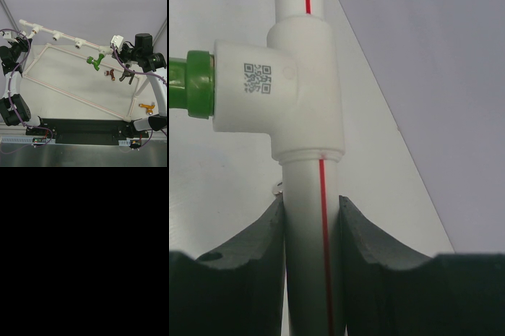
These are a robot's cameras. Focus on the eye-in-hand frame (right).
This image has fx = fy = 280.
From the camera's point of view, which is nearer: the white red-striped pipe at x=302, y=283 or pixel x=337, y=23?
The white red-striped pipe at x=302, y=283
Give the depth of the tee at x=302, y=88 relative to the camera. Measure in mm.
Approximately 117mm
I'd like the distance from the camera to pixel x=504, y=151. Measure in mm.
Approximately 513mm
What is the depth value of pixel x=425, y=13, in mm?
Approximately 518mm
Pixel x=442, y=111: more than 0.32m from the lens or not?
Yes
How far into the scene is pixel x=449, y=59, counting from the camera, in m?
Approximately 0.520m
